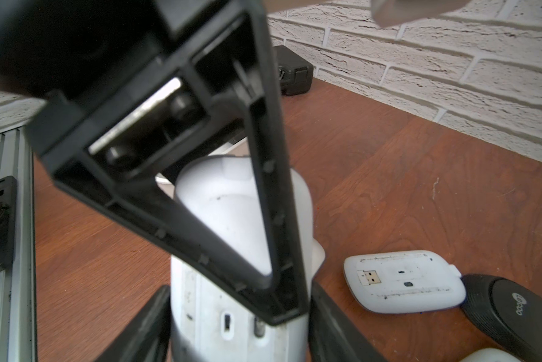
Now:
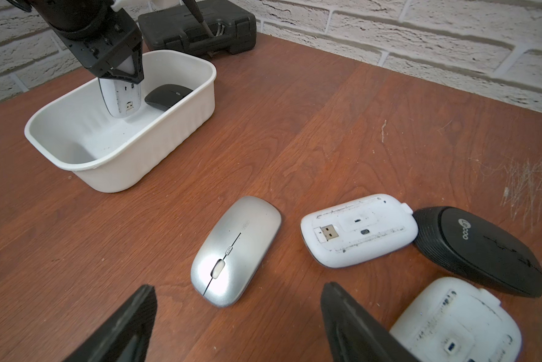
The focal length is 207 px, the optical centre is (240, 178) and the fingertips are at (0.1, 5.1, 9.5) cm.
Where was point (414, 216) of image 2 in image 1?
[463, 280]
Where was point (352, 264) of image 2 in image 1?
[393, 312]
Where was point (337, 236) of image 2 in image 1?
[380, 282]
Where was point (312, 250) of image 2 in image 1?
[353, 290]
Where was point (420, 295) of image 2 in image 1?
[463, 360]
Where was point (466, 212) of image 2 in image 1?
[524, 288]
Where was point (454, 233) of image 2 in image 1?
[506, 306]
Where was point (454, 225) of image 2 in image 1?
[506, 297]
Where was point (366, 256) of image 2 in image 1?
[408, 309]
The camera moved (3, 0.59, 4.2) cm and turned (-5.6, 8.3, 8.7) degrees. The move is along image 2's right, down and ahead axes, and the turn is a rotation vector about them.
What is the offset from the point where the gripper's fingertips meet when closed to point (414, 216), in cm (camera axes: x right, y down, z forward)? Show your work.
In image 1: (463, 280)
Lens distortion: small
Without the rotation = (463, 280) rotated by (5.6, -8.3, -8.7) degrees = (410, 218)
Parallax in x = 410 - 414 = -4 px, too small to triangulate
Depth ~ 21.6 cm
Right of the camera ~ 18.3 cm
Down from the camera ~ 3.8 cm
From the fingertips = (right, down, depth) - fingertips = (18.3, 3.8, 21.6) - (0.1, 5.1, 9.5) = (18.2, -1.3, 12.1) cm
Between the fingers? no
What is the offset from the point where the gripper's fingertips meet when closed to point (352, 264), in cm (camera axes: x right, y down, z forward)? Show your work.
In image 1: (393, 312)
Lens distortion: small
Without the rotation = (393, 312) rotated by (5.6, -8.3, -8.7) degrees = (359, 256)
Parallax in y = 256 - 264 = -8 px, too small to triangulate
Depth ~ 19.1 cm
Right of the camera ~ 10.5 cm
Down from the camera ~ 7.4 cm
From the fingertips = (right, down, depth) - fingertips = (10.5, 7.4, 19.1) - (0.1, 5.1, 9.5) = (10.4, 2.3, 9.6) cm
Between the fingers? no
